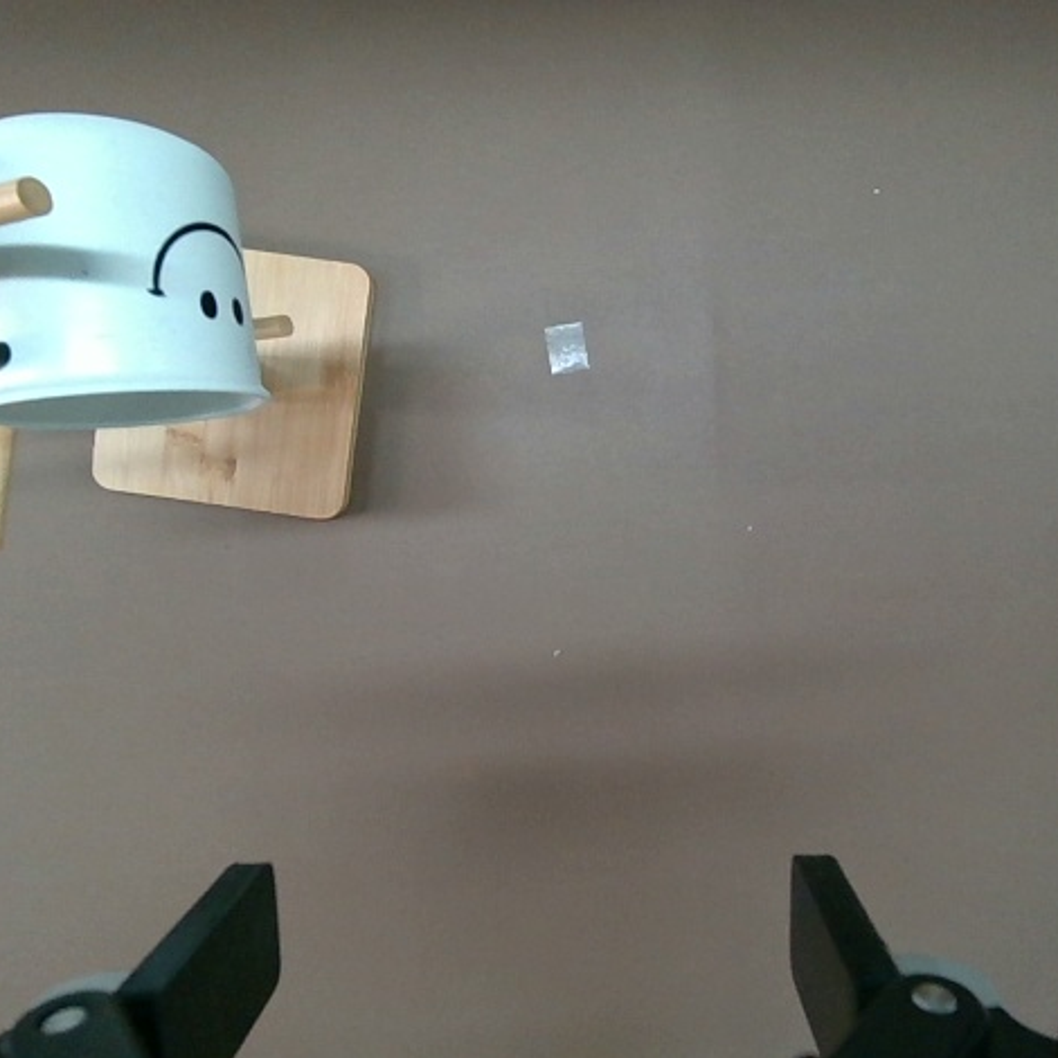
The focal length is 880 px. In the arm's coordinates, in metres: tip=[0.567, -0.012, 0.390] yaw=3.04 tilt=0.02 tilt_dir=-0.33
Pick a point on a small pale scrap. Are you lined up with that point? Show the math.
Small pale scrap: pixel (566, 338)
Where the gripper would land: (590, 596)
Gap right in the image ≈ -0.012 m
Gap up in the image ≈ 0.163 m
Image right, in the arm's axes = (cos(yaw), sin(yaw)) = (cos(3.04), sin(3.04)) = (-0.995, 0.101)
Image up, in the arm's axes = (-sin(yaw), cos(yaw)) = (-0.101, -0.995)
Move = gap right × image right + gap up × image up = -0.012 × (-0.995, 0.101) + 0.163 × (-0.101, -0.995) = (-0.005, -0.163) m
Target = tip + move = (0.567, -0.012) + (-0.005, -0.163) = (0.562, -0.175) m
Distance to move = √((-0.005)² + (-0.163)²) = 0.163 m
Lined up (within 0.02 m)? 0.163 ≥ 0.02, so no
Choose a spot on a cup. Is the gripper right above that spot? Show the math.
Cup: pixel (104, 305)
Where the gripper would land: (590, 596)
Gap right in the image ≈ -0.140 m
Gap up in the image ≈ 0.131 m
Image right, in the arm's axes = (cos(yaw), sin(yaw)) = (cos(3.04), sin(3.04)) = (-0.995, 0.101)
Image up, in the arm's axes = (-sin(yaw), cos(yaw)) = (-0.101, -0.995)
Move = gap right × image right + gap up × image up = -0.140 × (-0.995, 0.101) + 0.131 × (-0.101, -0.995) = (0.126, -0.144) m
Target = tip + move = (0.567, -0.012) + (0.126, -0.144) = (0.693, -0.156) m
Distance to move = √(0.126² + (-0.144)²) = 0.191 m
Lined up (within 0.02 m)? 0.191 ≥ 0.02, so no
